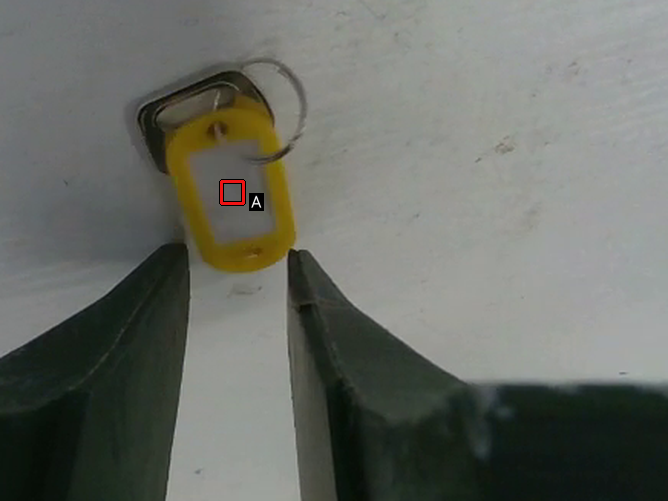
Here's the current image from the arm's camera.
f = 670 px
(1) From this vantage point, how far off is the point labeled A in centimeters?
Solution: 13.8 centimeters
